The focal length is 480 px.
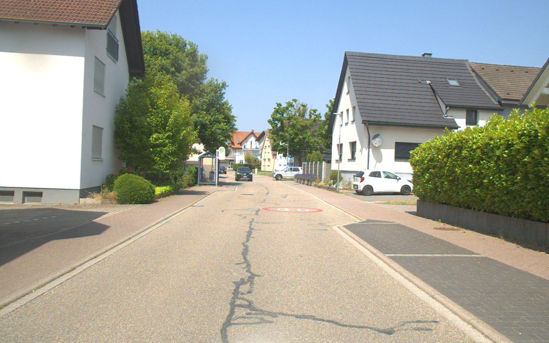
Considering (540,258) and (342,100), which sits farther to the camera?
(342,100)

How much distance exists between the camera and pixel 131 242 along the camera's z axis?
9889mm

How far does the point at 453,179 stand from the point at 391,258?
21.3 ft

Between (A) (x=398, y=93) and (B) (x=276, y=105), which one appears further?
(B) (x=276, y=105)

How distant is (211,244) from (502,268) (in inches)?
213

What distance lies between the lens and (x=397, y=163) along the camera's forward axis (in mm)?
31570

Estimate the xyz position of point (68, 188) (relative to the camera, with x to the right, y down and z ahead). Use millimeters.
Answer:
(-7799, 619, 18100)

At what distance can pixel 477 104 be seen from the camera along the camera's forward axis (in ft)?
105

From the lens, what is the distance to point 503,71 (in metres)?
36.1

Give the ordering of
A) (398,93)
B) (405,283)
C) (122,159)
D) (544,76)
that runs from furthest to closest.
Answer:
(398,93)
(122,159)
(544,76)
(405,283)

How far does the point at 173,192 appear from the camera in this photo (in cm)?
2513

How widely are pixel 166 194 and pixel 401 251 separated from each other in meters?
16.0

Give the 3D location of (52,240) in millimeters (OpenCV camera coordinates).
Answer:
(-4251, 1266, 9154)

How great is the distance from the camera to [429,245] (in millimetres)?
9596

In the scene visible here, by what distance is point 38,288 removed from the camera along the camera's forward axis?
19.8 feet

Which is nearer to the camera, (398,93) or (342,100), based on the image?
(398,93)

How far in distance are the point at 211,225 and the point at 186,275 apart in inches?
242

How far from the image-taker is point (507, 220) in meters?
11.5

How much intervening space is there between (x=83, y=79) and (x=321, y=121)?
49.6 m

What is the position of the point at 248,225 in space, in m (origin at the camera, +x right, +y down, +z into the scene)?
(-0.72, 1.41, 12.96)

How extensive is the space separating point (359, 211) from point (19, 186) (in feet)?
41.9

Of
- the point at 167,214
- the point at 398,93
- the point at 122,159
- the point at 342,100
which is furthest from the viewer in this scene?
the point at 342,100

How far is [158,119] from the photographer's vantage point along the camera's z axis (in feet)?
78.7
